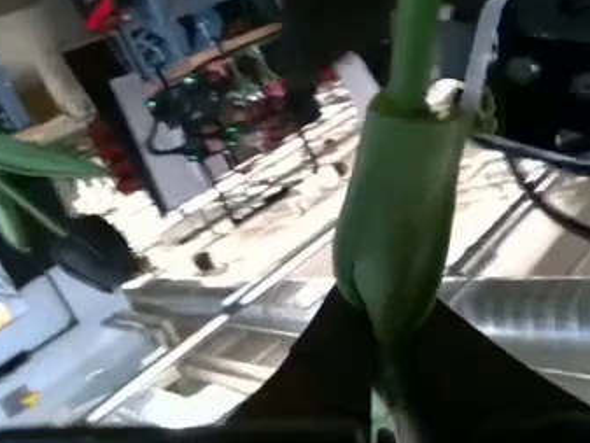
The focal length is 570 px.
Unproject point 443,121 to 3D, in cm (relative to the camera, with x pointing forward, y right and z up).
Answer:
(7.9, 2.1, 1.4)

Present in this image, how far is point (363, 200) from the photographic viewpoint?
0.085 meters

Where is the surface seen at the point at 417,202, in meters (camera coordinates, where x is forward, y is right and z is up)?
(0.083, 0.018, 0.003)

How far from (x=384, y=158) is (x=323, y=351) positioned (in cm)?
2.8

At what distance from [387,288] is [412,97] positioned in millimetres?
29

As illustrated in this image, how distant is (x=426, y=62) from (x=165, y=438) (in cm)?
6.0

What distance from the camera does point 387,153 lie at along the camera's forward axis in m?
0.081

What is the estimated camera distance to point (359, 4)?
0.424 ft

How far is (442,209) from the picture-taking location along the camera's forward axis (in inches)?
3.35

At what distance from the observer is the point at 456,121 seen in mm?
80

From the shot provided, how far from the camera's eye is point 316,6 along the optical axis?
120 mm

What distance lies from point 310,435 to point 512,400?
3.6 centimetres

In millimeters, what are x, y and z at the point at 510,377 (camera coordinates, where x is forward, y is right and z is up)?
(68, 26, -19)

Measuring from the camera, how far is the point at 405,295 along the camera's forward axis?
8.8cm

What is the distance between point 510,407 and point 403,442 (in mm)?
27

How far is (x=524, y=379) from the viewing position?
0.067m

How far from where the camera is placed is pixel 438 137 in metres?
0.079
